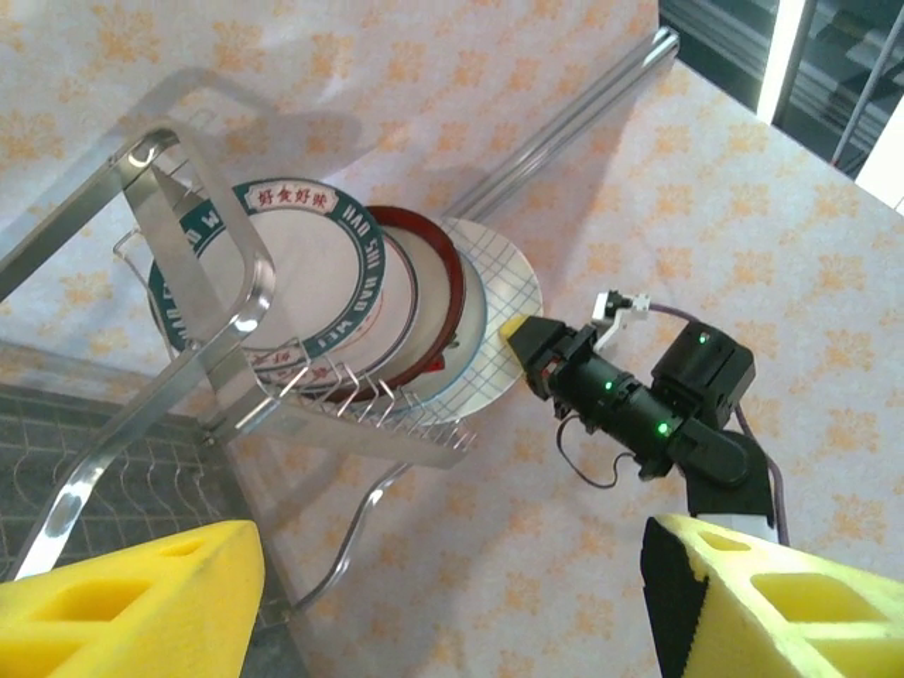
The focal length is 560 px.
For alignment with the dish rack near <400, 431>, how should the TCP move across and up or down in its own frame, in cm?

4.5 cm left, then 20.6 cm down

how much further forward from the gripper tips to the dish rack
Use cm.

32.6 cm

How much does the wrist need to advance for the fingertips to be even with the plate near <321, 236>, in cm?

37.3 cm

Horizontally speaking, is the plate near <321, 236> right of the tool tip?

no

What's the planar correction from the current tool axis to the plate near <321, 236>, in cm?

10.8 cm left, then 4.9 cm down

